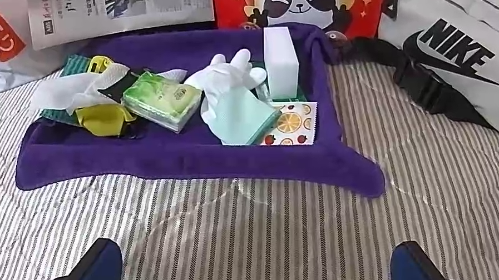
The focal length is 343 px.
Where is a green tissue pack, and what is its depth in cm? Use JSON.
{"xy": [161, 99], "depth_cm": 35.5}
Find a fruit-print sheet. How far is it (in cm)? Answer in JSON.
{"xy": [291, 125], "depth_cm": 35.5}
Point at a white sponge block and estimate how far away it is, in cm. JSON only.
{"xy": [281, 66], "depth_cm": 36.0}
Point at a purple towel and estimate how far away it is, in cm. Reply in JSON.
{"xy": [193, 167], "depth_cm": 32.6}
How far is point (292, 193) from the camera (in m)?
0.320
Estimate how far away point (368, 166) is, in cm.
30.7
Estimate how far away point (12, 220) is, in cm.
30.8
